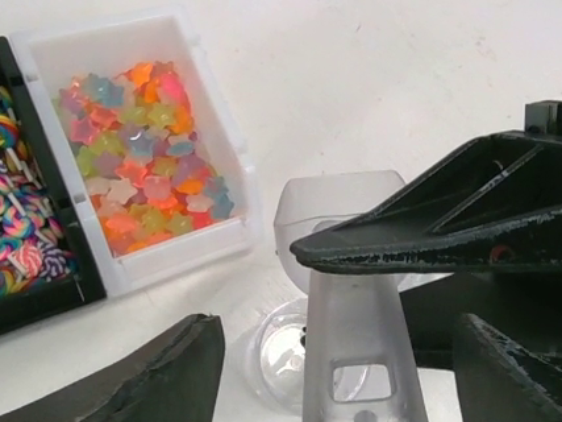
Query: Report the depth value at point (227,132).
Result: About 41.8 cm
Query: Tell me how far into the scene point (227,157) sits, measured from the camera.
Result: About 43.3 cm
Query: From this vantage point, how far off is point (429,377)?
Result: About 46.5 cm
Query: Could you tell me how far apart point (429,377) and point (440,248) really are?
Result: About 35.8 cm
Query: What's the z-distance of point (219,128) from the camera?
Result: About 42.8 cm
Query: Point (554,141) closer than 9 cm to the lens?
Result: No
